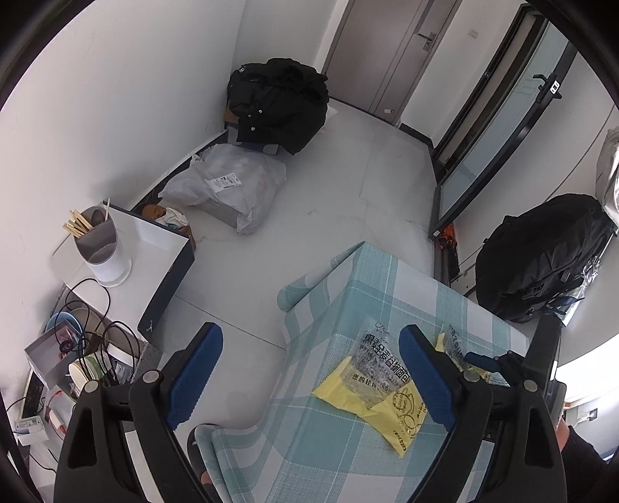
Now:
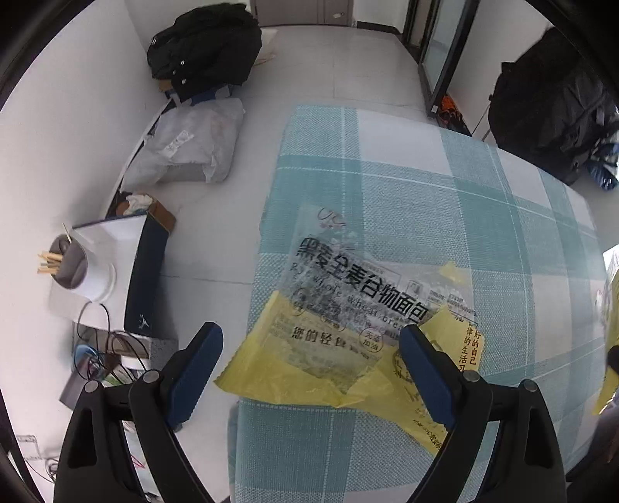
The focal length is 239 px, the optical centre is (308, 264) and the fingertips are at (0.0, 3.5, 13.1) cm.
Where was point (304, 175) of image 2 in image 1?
[364, 297]
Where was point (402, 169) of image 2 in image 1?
[411, 307]
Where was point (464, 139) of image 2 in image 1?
[449, 293]
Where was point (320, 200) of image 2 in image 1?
[370, 314]
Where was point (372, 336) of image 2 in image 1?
[385, 385]
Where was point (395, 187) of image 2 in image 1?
[406, 317]
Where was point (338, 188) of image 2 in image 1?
[379, 310]
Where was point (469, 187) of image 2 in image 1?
[443, 324]
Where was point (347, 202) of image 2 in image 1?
[382, 319]
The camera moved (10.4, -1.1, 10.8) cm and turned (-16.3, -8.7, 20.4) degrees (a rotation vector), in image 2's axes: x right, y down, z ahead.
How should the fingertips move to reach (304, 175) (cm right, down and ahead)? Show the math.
Same point in image 1: (364, 297)
Lens distortion: small
With the camera's turn undone = (364, 297) rotated by (16.3, 8.7, -20.4) degrees = (401, 200)
Parallax in x = 401 - 304 = 97 px
Pixels from centre = 401 - 308 = 93 px
Depth = (focal length · move right - pixels from centre · move ahead) / parallax = (239 · 10.4 - 93 · 10.8) / 97 = (2485.6 - 1004.4) / 97 = 1481.2 / 97 = 15.3 cm
Right of the camera ≈ -0.3 cm
Down from the camera ≈ -6.0 cm
From the fingertips = (right, down, depth) - fingertips = (-0.3, -6.0, 15.3) - (0.0, 3.5, 13.1) = (-0.3, -9.5, 2.2) cm
Would the fingertips close on that exact spot? no
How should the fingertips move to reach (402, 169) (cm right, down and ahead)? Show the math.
Same point in image 1: (411, 307)
Lens distortion: too large to triangulate
Estimated depth ≈ 15.0 cm
Right of the camera ≈ 6.6 cm
Down from the camera ≈ -6.7 cm
From the fingertips = (right, down, depth) - fingertips = (6.6, -6.7, 15.0) - (0.0, 3.5, 13.1) = (6.6, -10.2, 1.9) cm
Would the fingertips close on that exact spot? no
